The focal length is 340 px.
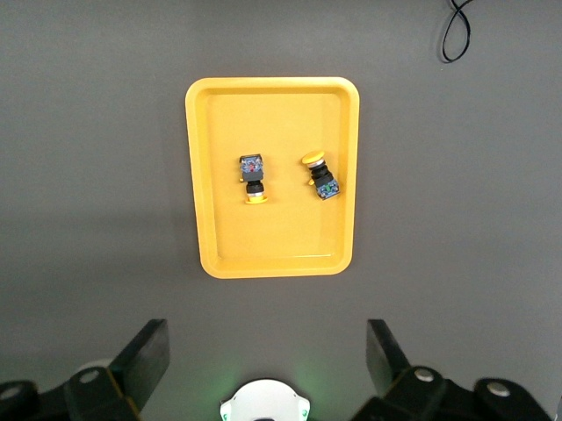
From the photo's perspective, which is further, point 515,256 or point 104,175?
point 515,256

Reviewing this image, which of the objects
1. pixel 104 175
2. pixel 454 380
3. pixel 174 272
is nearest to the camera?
pixel 104 175

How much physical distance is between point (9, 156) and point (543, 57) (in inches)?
34.71

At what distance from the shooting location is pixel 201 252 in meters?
0.592

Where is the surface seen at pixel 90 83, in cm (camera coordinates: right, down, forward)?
(-30.0, -19.9, 52.3)

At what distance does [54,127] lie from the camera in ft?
1.770

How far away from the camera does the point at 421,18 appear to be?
1.694ft

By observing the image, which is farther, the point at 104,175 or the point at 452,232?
the point at 452,232

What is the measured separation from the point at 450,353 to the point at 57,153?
84.3cm

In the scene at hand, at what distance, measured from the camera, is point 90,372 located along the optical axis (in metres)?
0.110

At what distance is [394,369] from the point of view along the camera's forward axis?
0.370ft

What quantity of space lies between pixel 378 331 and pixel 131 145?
1.745ft

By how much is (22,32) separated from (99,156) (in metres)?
0.201

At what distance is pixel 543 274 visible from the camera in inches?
26.22

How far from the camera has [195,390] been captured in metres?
0.712

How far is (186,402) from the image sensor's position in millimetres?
720

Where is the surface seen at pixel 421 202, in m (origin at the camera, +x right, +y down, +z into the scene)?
(0.246, -0.017, 0.608)

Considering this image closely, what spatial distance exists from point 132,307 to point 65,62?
0.433 m

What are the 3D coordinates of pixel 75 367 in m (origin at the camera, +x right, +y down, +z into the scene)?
(-0.419, 0.314, 0.680)

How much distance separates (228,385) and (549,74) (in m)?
0.824

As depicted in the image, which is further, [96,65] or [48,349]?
[48,349]

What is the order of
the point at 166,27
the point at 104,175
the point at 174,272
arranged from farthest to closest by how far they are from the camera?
the point at 174,272
the point at 104,175
the point at 166,27

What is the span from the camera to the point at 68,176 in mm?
564
